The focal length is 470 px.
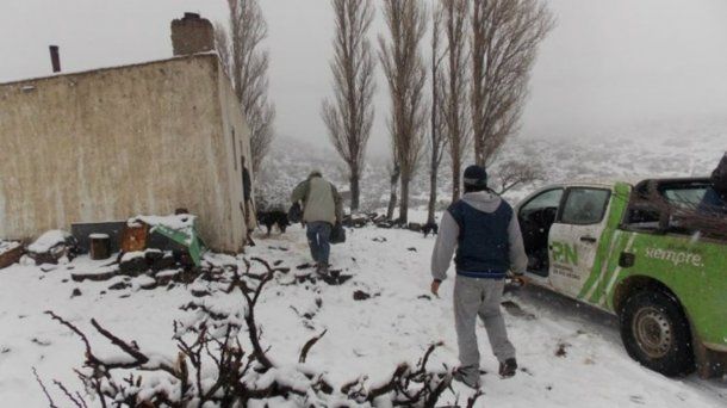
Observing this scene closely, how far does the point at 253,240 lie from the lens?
950 centimetres

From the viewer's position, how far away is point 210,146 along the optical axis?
7.36m

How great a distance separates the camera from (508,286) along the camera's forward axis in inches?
264

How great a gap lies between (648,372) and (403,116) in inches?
592

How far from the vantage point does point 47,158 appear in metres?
7.75

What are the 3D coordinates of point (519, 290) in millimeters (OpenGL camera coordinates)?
(2224, -1235, -6664)

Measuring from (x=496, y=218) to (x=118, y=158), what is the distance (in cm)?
631

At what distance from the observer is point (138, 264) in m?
6.51

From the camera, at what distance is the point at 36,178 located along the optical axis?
25.6 feet

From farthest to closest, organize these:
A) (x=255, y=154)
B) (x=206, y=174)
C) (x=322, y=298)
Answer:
(x=255, y=154) > (x=206, y=174) > (x=322, y=298)

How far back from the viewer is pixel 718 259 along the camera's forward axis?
11.7 ft

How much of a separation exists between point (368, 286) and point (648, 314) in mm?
3579

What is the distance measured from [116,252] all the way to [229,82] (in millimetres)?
3799

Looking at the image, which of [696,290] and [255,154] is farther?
[255,154]

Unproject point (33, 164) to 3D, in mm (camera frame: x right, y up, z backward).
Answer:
(-5521, 669, -7809)

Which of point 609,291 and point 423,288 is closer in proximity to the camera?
point 609,291

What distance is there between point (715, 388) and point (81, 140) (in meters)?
8.77

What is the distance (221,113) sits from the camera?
734 cm

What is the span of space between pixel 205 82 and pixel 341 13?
13.8m

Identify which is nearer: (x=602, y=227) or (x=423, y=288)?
(x=602, y=227)

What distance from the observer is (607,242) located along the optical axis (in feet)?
15.2

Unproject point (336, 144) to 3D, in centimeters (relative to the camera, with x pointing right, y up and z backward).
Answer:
(-122, 269, -2125)

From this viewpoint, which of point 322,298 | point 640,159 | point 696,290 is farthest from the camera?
point 640,159
